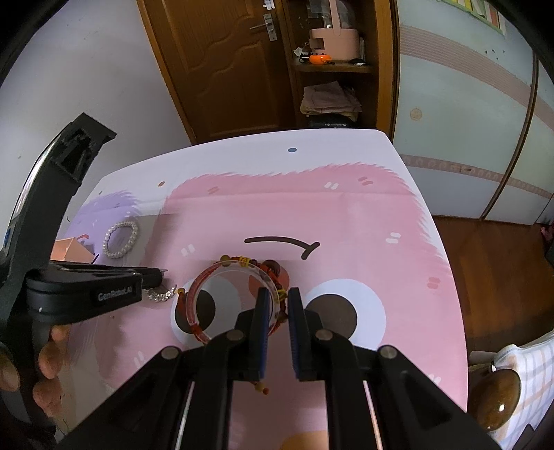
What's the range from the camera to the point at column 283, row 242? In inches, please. Approximately 7.7in.
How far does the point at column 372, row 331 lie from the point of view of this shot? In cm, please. Approximately 13.5cm.
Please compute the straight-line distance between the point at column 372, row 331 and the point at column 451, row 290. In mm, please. Approximately 85mm.
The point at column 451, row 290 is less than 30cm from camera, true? Yes.
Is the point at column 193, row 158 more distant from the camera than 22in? No.
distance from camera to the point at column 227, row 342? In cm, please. Approximately 7.4cm.
